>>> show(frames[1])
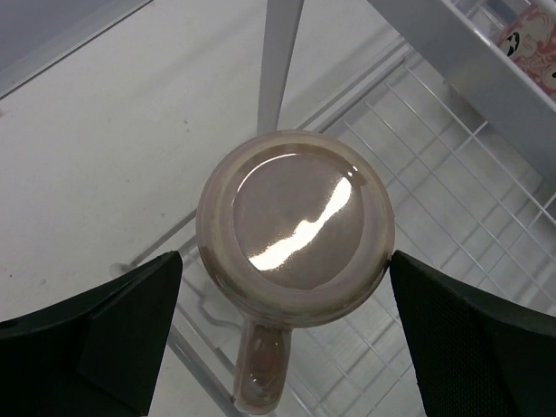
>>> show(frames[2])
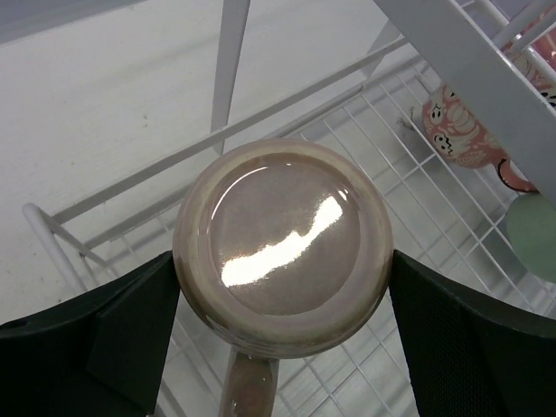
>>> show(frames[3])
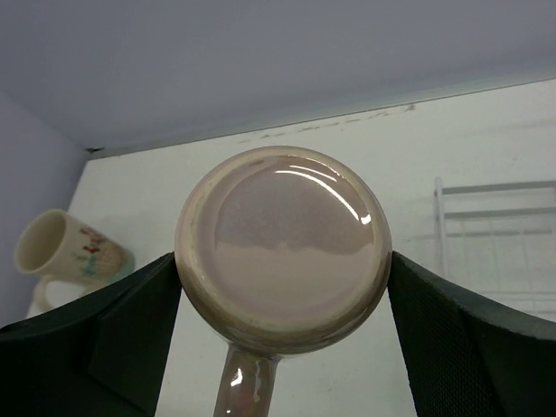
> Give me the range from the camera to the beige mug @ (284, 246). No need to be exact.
5 in
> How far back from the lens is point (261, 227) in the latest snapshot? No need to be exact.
5 in
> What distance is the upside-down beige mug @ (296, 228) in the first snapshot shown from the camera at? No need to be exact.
5 in
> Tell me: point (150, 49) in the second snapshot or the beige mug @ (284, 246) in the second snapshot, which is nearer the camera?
The beige mug @ (284, 246) in the second snapshot
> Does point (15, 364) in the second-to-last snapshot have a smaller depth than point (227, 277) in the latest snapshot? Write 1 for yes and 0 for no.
1
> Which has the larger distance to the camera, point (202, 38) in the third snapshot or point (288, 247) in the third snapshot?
Point (202, 38) in the third snapshot
